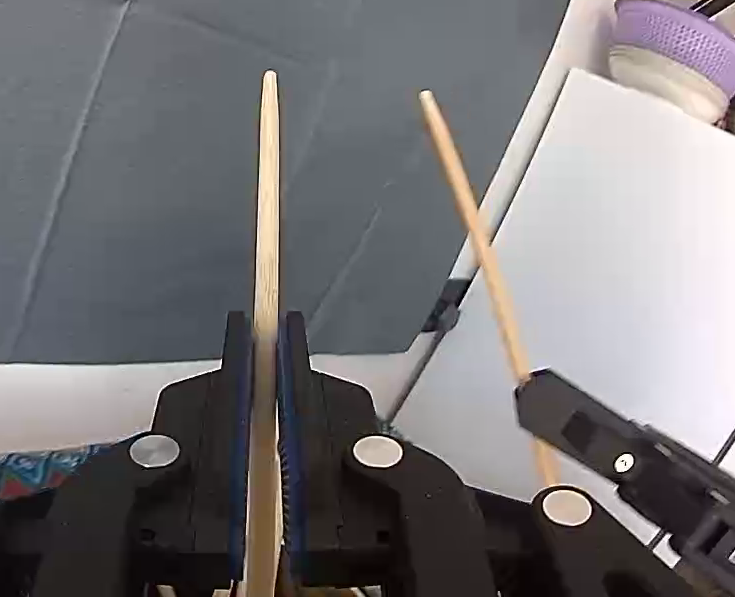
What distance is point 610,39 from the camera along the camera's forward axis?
2.943ft

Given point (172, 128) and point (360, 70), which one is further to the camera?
point (360, 70)

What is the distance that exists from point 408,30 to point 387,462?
1.788 feet

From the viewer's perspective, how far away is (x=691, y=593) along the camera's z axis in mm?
61

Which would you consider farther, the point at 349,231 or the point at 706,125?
the point at 706,125

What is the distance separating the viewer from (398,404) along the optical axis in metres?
0.990

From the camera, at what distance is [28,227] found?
385mm

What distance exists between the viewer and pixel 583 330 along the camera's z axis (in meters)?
0.837

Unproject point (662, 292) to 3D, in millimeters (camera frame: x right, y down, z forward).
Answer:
(401, 8, 771)

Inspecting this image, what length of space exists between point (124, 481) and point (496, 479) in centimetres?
91.1

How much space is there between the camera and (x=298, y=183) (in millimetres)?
556

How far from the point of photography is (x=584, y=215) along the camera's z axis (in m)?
0.832

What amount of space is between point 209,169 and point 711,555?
0.436 meters

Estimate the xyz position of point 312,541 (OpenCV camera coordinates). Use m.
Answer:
(-0.006, 0.031, 0.073)

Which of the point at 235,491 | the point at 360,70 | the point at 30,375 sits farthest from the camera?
the point at 360,70

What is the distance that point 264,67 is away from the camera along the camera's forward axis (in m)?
0.455

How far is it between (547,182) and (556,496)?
842 millimetres
